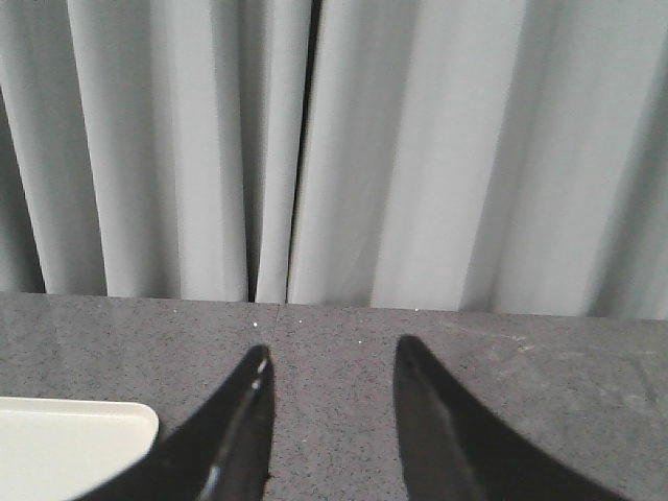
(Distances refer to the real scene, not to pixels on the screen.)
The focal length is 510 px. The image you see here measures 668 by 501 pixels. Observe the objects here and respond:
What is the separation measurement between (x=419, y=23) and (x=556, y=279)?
0.380 metres

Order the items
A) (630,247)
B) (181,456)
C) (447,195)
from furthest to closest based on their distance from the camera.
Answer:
(630,247) → (447,195) → (181,456)

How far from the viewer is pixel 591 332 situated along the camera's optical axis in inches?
25.97

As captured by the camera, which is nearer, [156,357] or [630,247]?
[156,357]

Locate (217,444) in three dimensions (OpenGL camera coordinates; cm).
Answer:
(-1.6, -2.9, -7.4)

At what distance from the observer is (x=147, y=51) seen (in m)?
0.586

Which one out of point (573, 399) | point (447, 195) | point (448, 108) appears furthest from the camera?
point (447, 195)

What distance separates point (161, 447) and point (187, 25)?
544 millimetres

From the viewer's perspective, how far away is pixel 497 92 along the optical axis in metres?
0.573

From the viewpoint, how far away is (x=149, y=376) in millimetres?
554

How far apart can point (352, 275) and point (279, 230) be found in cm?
13.0

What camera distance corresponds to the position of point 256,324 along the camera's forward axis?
2.120 ft

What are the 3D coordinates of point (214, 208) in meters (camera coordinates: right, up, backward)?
(-0.142, 0.037, -0.627)

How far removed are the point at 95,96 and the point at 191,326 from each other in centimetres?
28.6

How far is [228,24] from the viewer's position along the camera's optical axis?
1.773ft

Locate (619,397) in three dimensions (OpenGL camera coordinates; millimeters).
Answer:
(310, -170, -556)

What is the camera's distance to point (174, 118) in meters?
0.596

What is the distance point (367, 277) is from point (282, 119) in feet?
0.852

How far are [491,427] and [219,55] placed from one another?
0.539 meters

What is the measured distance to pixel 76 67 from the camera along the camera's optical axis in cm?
59.0

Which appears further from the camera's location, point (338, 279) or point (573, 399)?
point (338, 279)

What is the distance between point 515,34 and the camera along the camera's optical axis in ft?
1.787
